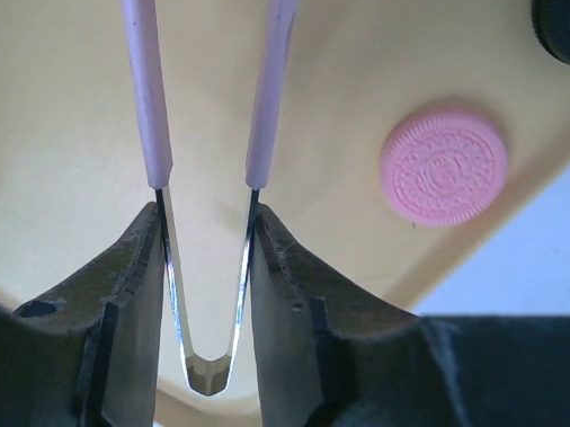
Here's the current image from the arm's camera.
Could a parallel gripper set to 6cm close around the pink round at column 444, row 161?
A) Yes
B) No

A

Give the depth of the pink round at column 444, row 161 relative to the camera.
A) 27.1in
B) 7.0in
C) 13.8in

B

